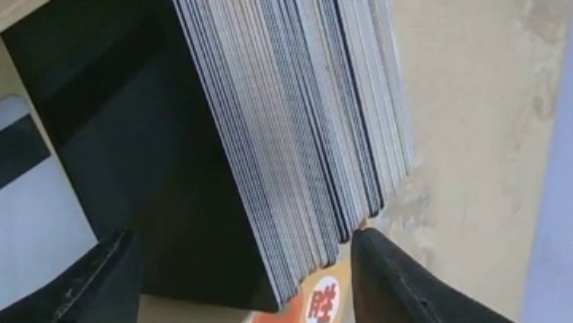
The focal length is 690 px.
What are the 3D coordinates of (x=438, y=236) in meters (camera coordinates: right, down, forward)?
(0.071, 0.035, 0.330)

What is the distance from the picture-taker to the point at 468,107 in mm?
329

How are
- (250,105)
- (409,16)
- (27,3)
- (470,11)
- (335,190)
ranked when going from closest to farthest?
(27,3) → (250,105) → (335,190) → (409,16) → (470,11)

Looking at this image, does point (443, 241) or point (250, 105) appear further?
point (443, 241)

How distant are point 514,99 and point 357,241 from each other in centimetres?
24.8

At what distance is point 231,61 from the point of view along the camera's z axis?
14.1 centimetres

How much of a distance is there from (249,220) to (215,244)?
0.014 metres

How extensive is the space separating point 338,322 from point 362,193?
10.3 centimetres

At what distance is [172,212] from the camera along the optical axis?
6.39 inches

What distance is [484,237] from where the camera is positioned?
36.2cm

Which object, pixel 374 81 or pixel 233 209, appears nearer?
pixel 233 209

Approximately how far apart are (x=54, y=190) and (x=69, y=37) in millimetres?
46

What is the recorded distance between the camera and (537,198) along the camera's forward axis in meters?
0.400

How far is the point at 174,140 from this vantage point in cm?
14.9

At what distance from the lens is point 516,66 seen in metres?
0.354

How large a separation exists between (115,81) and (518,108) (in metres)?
0.266

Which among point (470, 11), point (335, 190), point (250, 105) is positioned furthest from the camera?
point (470, 11)

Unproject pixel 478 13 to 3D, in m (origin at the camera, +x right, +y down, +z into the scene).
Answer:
(0.087, -0.067, 0.321)

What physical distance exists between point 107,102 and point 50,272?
0.054m

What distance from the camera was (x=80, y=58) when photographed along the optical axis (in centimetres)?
15.2

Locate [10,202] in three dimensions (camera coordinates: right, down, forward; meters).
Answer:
(-0.069, 0.010, 0.169)

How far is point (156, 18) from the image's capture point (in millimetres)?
134

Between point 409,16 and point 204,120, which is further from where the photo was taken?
point 409,16
